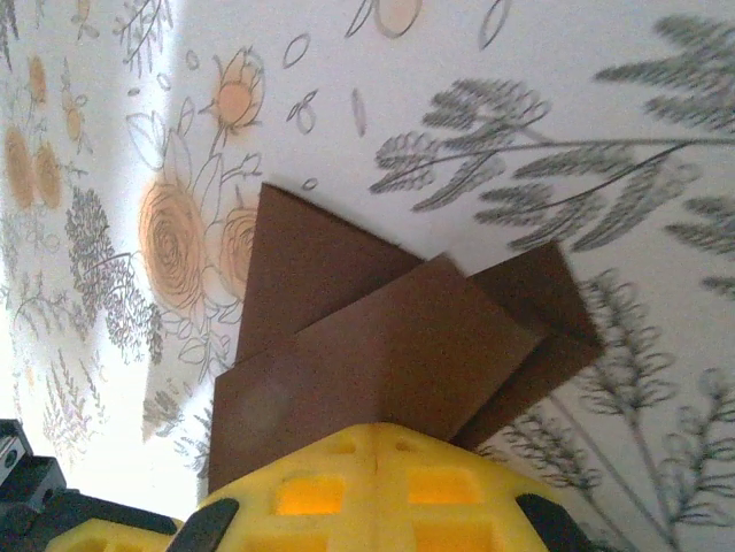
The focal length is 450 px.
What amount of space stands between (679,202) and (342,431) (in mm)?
66

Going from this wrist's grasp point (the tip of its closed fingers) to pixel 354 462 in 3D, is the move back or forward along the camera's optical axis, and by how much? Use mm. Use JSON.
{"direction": "back", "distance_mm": 20}

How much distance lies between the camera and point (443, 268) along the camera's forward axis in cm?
7.6

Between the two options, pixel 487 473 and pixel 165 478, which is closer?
pixel 487 473

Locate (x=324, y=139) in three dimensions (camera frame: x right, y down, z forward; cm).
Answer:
(-0.9, -2.8, 9.2)

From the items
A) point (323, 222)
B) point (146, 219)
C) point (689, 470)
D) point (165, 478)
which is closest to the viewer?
point (689, 470)

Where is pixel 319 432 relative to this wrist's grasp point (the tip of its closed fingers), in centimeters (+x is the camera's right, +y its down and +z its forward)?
(-1.3, 0.1, 1.0)

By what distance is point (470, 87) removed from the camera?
7.1 cm

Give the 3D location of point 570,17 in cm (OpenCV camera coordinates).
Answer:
(2.7, -3.5, 6.0)

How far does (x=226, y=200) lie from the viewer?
0.380 feet

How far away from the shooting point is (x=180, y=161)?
12.7cm

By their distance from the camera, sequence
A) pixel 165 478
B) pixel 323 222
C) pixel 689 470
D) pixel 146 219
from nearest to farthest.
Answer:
1. pixel 689 470
2. pixel 323 222
3. pixel 146 219
4. pixel 165 478

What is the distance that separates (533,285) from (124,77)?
14.0 centimetres

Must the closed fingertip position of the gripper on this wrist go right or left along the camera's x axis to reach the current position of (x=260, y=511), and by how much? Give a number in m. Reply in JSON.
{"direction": "left", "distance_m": 0.016}

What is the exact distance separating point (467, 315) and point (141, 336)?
0.133 m

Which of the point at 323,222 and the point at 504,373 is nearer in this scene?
the point at 504,373

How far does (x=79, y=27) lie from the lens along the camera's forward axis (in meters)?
0.153

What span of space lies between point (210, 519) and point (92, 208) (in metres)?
0.153

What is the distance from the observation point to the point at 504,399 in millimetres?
75

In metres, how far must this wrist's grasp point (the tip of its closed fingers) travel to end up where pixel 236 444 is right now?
0.053

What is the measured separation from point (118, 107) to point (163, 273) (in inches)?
2.22

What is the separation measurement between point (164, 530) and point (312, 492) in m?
0.105

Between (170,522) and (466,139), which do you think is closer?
(466,139)

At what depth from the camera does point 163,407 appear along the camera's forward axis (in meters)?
0.160

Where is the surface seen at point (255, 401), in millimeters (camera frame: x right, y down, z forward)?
(-30, 33, 117)

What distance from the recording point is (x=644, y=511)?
0.064 metres

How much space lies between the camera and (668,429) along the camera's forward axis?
6.1cm
